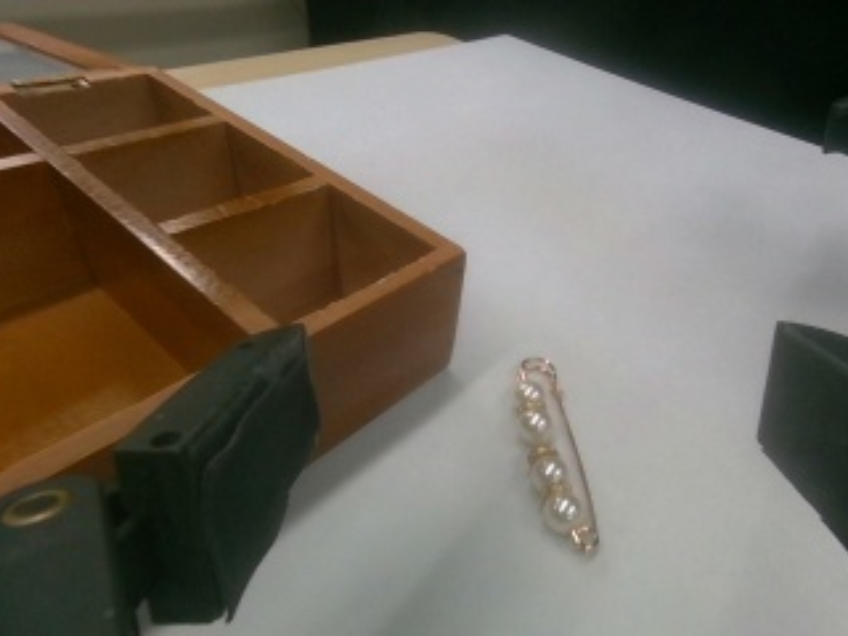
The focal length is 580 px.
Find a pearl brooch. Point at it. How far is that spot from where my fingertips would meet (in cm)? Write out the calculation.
Where the fingertips would meet: at (531, 356), depth: about 11.4 cm
Pearl brooch: at (552, 459), depth: about 17.8 cm
Forward = object depth - fingertip depth = 17.8 - 11.4 = 6.4 cm
Right of the fingertips: about 1.2 cm
Down from the fingertips: about 3.6 cm
Straight-line distance = sqrt(forward^2 + right^2 + down^2) = sqrt(6.4^2 + 1.2^2 + 3.6^2) = 7.4 cm
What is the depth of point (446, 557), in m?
0.156
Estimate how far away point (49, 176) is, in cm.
18.9
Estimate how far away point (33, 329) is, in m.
0.194
